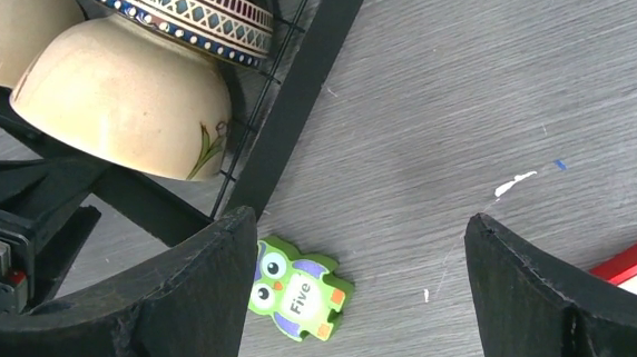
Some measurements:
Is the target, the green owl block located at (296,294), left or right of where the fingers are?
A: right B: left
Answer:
B
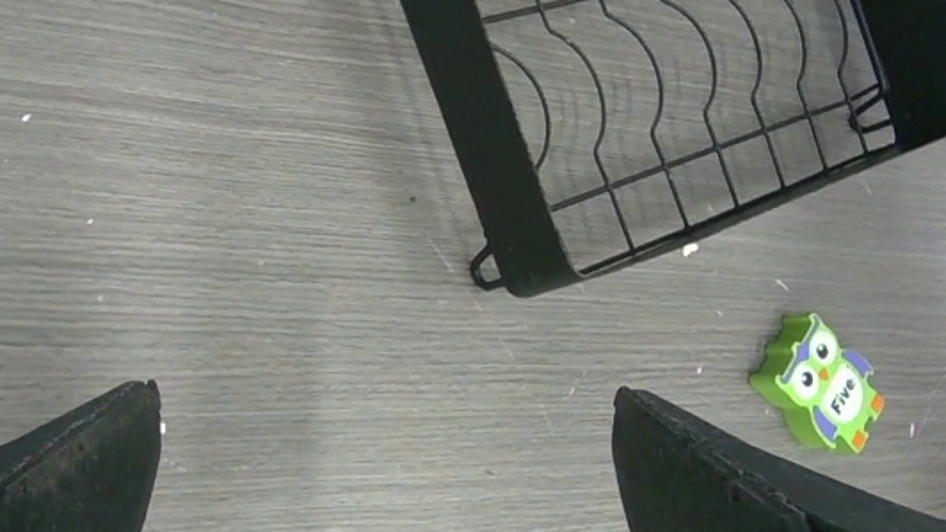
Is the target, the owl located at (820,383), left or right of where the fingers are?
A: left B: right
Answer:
B
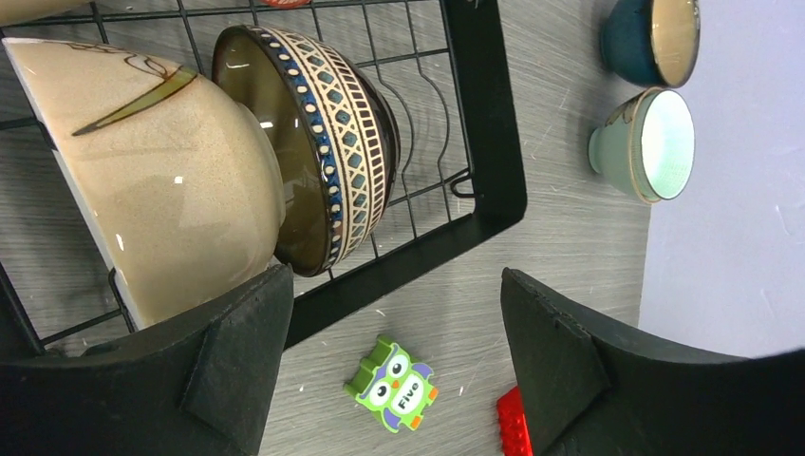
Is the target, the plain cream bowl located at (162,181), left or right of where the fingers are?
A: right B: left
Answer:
B
